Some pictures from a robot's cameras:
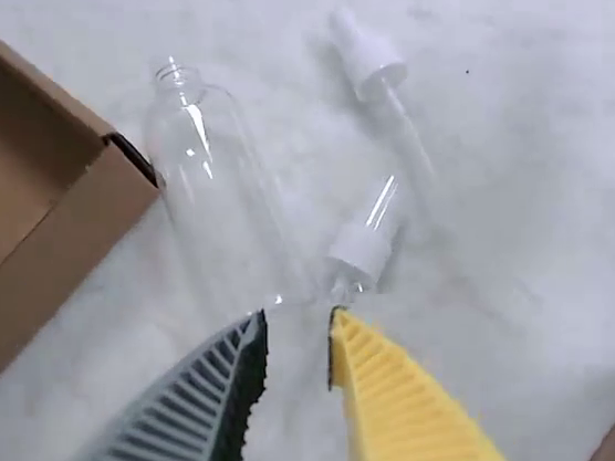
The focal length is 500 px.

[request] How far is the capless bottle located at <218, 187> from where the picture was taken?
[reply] 227 millimeters
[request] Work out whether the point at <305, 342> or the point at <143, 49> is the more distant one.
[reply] the point at <143, 49>
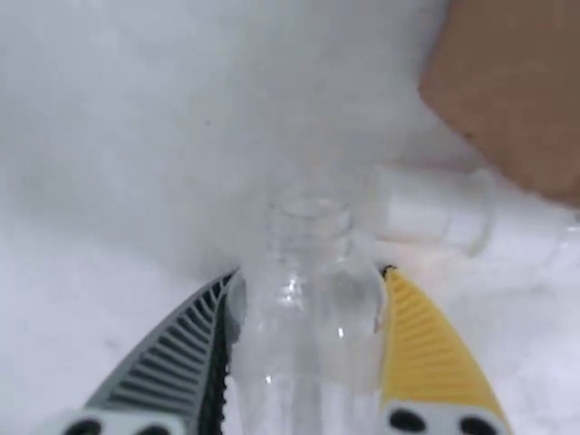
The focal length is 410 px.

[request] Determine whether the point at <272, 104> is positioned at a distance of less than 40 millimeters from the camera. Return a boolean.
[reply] false
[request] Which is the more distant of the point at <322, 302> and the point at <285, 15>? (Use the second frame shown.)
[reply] the point at <322, 302>
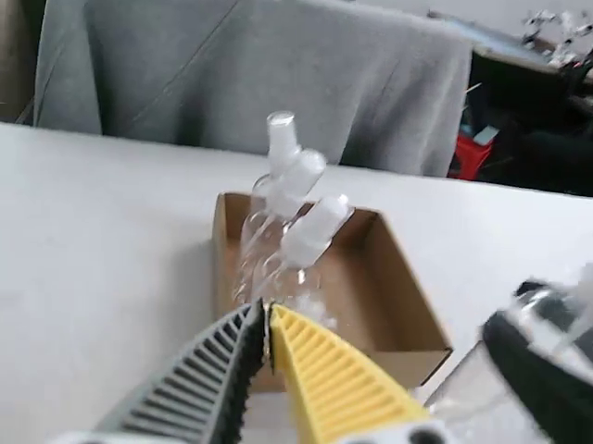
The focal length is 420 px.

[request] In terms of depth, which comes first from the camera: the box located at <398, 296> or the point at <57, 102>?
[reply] the box located at <398, 296>
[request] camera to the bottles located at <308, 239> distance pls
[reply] 208 millimeters
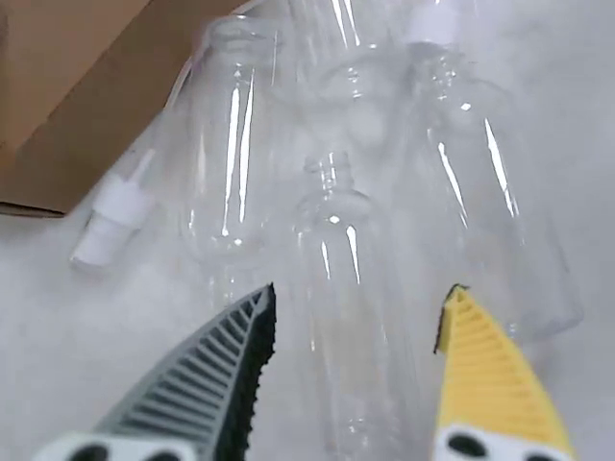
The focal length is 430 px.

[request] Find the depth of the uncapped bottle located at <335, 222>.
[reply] 199 millimeters
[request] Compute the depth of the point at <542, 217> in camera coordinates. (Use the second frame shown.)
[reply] 113 millimeters
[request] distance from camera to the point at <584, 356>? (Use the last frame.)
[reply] 174 millimeters
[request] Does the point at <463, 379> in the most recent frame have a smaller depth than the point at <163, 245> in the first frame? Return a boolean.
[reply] true
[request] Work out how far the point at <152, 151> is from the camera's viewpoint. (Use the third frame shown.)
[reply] 457 millimeters
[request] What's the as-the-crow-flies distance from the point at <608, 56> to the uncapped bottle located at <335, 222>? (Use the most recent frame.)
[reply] 138 millimeters
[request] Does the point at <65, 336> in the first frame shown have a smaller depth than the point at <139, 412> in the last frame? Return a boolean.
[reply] false
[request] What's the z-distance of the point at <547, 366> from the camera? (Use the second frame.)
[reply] 145 millimeters
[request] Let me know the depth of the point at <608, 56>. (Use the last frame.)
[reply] 187 millimeters
